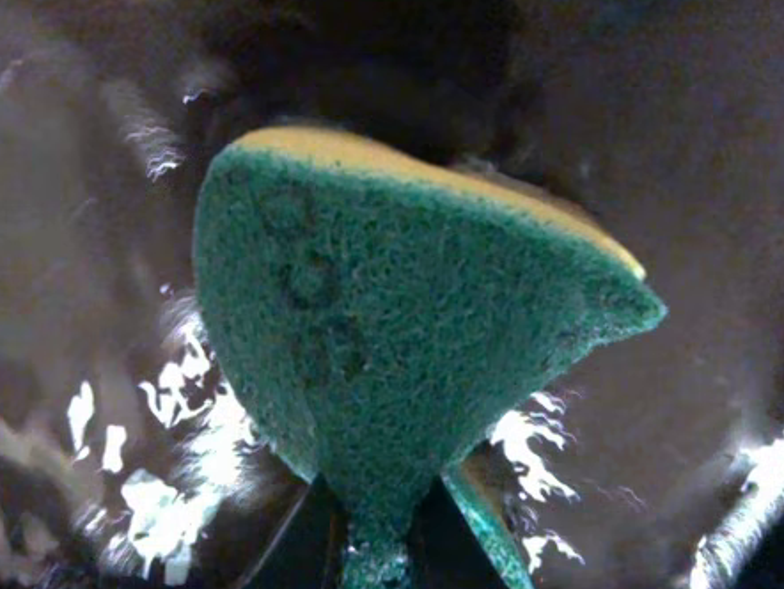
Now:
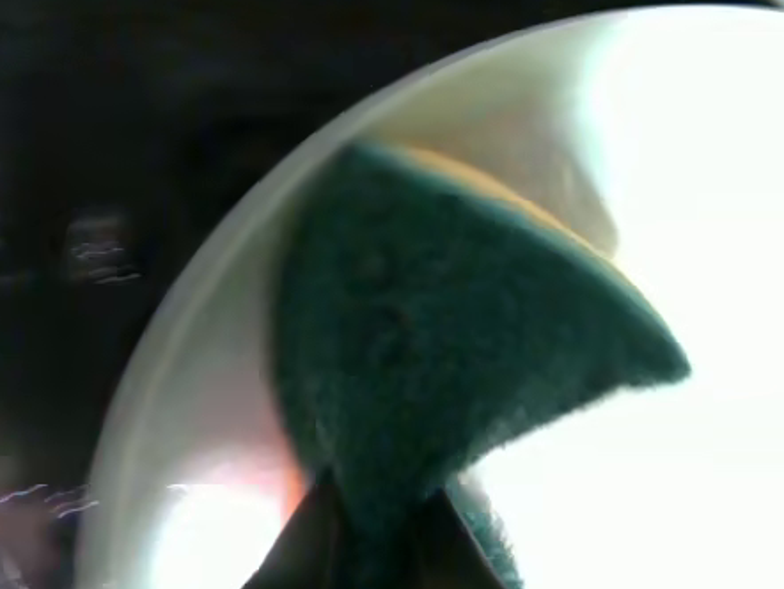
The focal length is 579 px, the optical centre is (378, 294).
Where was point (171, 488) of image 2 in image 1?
out of view
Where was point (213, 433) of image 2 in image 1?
out of view
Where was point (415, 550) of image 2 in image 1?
on the gripper
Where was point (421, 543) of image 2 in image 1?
on the gripper
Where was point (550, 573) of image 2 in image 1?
out of view
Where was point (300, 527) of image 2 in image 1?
on the gripper
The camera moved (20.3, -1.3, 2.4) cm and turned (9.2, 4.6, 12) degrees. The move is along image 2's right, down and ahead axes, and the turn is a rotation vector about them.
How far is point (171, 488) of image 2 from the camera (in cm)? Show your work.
Match in image 1: out of view, so can't triangulate
Depth by eye ≈ 9.7 cm
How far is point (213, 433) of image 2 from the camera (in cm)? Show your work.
Match in image 1: out of view, so can't triangulate
Depth by eye ≈ 9.6 cm
